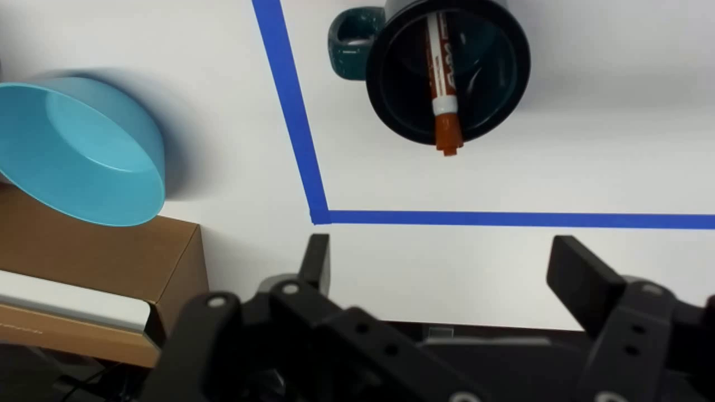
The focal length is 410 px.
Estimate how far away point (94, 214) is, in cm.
46.1
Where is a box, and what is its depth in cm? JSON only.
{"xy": [100, 281], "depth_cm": 46.6}
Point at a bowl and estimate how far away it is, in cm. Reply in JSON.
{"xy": [80, 135], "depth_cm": 45.5}
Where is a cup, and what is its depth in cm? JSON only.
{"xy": [388, 45], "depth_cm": 25.2}
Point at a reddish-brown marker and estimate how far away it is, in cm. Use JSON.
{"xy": [448, 130], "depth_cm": 27.6}
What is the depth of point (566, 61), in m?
0.334
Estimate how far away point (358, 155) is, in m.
0.433
